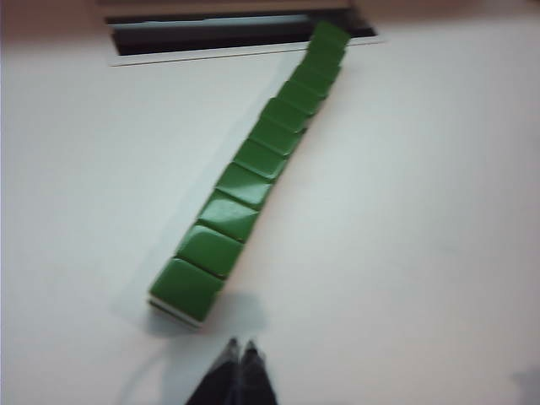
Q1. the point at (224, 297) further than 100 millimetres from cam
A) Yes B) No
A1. A

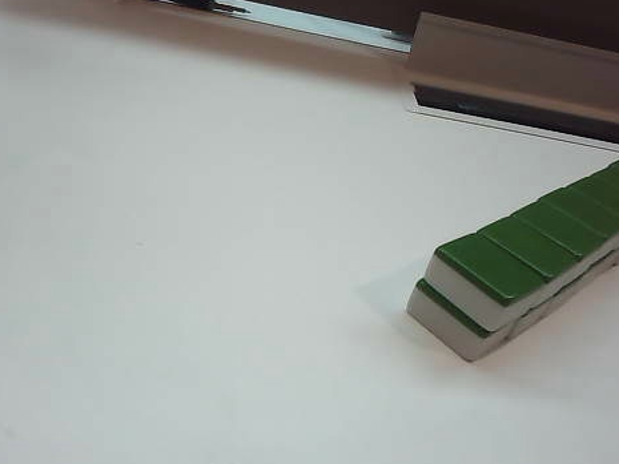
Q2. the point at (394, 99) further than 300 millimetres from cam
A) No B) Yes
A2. B

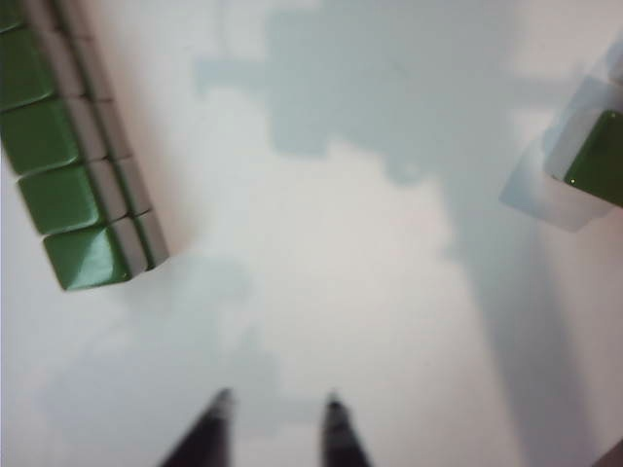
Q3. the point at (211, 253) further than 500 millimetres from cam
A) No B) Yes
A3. A

